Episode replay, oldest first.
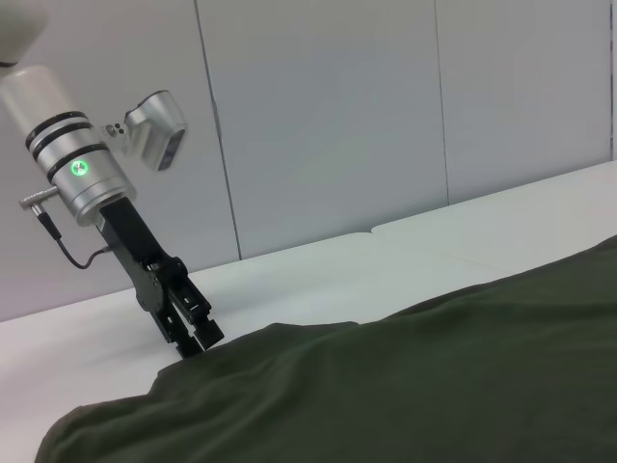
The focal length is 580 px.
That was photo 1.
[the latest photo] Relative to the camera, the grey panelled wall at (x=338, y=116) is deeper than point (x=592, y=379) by 511 mm.
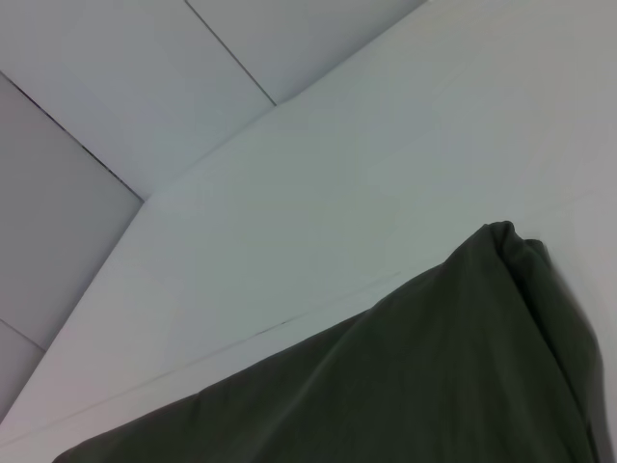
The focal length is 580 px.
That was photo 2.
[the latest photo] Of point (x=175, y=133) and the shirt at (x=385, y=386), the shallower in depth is the shirt at (x=385, y=386).
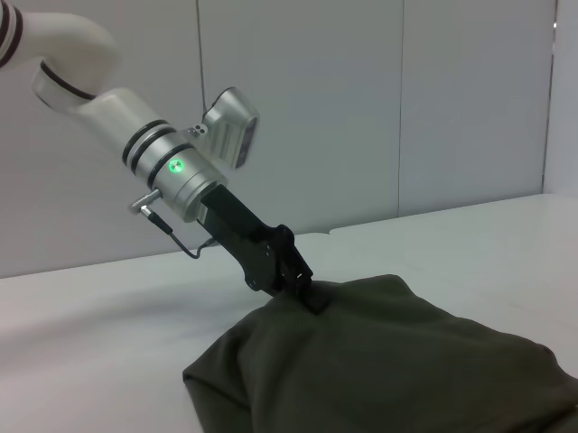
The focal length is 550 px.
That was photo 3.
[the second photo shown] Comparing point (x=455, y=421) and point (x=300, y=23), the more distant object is point (x=300, y=23).
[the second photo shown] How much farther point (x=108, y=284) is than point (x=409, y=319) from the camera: 695 mm.
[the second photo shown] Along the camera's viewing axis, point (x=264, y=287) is 588 mm out.
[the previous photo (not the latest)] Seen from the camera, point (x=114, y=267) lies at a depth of 1094 mm.
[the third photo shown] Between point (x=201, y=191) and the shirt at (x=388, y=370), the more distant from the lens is point (x=201, y=191).
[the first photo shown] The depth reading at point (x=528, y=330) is 523 mm.
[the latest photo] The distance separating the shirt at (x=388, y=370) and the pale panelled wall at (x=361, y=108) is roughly 671 mm.
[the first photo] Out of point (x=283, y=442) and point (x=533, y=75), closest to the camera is point (x=283, y=442).
